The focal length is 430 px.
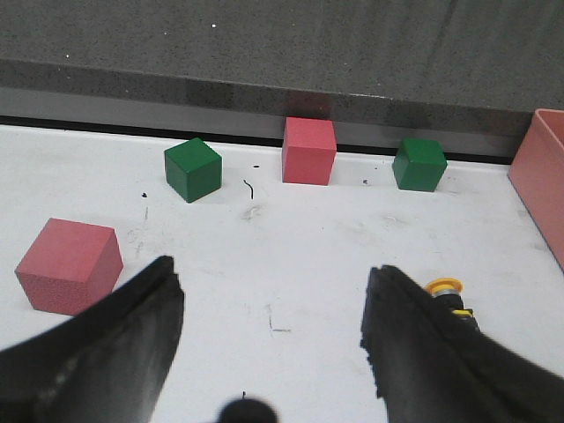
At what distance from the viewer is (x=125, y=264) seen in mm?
437

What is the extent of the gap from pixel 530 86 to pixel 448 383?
0.65 metres

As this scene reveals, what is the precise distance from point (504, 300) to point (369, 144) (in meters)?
0.26

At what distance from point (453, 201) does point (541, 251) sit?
0.373 ft

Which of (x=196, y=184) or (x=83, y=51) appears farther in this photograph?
(x=83, y=51)

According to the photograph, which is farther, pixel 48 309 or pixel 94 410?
pixel 48 309

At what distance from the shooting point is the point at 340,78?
56.8 centimetres

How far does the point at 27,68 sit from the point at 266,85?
28.3 cm

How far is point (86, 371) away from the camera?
0.07 m

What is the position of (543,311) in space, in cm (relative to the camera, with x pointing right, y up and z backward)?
(27.4, -12.6, -45.8)

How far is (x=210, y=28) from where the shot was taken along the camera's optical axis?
626 millimetres

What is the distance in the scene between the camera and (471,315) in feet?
1.31

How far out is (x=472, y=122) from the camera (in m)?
0.58

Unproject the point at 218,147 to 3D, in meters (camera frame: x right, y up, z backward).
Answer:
(-0.088, 0.060, -0.586)

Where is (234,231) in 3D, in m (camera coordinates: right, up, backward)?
(-0.054, -0.044, -0.485)

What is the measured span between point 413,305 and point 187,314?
34.6 centimetres

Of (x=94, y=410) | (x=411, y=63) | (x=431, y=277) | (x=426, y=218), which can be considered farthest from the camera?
(x=411, y=63)

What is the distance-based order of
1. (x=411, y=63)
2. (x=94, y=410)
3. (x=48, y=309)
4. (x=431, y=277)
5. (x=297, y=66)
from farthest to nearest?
(x=411, y=63)
(x=297, y=66)
(x=431, y=277)
(x=48, y=309)
(x=94, y=410)

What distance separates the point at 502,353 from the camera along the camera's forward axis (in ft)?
0.25

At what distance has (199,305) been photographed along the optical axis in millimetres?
414

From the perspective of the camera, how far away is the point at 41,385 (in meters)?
0.06

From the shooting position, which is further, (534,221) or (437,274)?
(534,221)

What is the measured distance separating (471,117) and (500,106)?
0.04 meters
